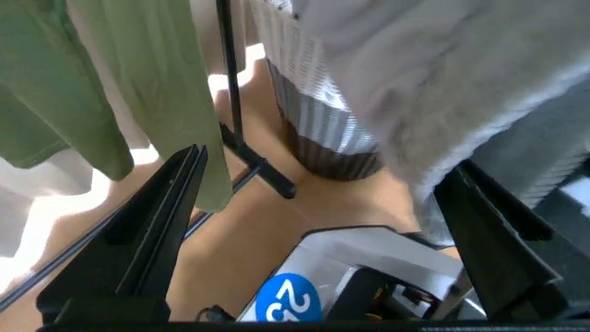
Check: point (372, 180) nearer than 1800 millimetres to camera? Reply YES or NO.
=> YES.
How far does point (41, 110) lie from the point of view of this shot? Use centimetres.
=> About 27.2 centimetres.
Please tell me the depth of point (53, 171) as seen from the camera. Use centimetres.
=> About 62.6 centimetres.
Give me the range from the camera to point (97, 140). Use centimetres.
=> About 33.6 centimetres.
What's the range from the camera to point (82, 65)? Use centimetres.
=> About 26.1 centimetres.
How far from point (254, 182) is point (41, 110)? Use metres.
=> About 0.603 metres.
